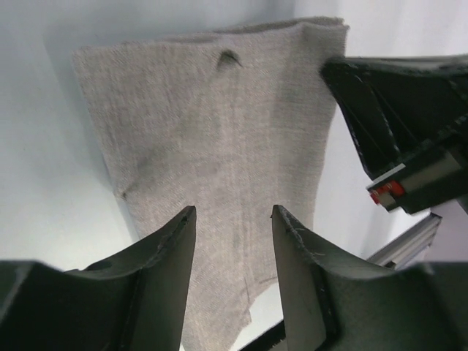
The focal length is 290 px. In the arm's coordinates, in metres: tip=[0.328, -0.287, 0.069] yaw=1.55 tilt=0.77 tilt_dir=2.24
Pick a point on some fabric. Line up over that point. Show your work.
Fabric: at (212, 121)
Spot straight below the gripper: (189, 180)
Offset right in the image ≈ 0.017 m
Offset up in the image ≈ 0.036 m
Image right, in the arm's axes = (cos(yaw), sin(yaw)) = (cos(1.55), sin(1.55)) = (0.021, 1.000)
Image up, in the arm's axes = (-sin(yaw), cos(yaw)) = (-1.000, 0.021)
Move = offset right * image right + offset up * image up = 0.017 * (0.021, 1.000) + 0.036 * (-1.000, 0.021) = (-0.036, 0.018) m
Goal = tip + move = (0.328, -0.287) + (-0.036, 0.018) = (0.292, -0.269) m
Length of the move = sqrt((-0.036)^2 + 0.018^2) = 0.040 m
Lined up already (within 0.02 m)? 0.040 >= 0.02, so no
